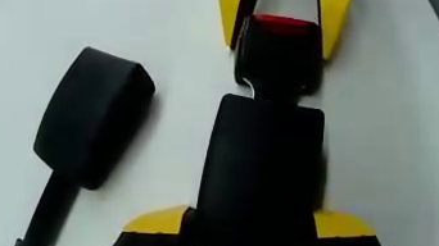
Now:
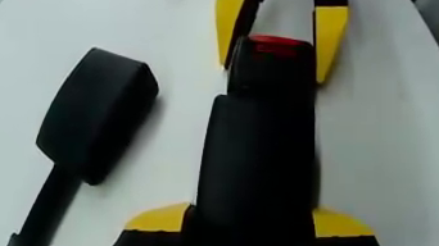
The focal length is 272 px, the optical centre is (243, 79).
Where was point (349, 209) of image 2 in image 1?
[351, 212]
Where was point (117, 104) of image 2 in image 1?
[113, 106]
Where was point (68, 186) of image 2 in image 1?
[68, 192]
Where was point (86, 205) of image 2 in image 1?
[86, 209]
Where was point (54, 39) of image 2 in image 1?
[50, 32]
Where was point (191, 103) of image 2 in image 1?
[190, 100]
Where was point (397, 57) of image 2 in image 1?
[405, 48]
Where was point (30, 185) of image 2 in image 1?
[30, 190]
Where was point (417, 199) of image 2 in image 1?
[420, 201]
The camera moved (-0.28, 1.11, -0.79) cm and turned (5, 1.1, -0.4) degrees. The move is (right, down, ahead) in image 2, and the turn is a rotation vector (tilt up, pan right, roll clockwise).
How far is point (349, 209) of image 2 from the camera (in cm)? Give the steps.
In image 1: (351, 212)
Lens distortion: too large to triangulate
Estimated depth ≈ 12.2 cm
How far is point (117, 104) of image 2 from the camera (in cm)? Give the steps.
In image 1: (113, 106)
Lens distortion: too large to triangulate
Estimated depth ≈ 13.2 cm
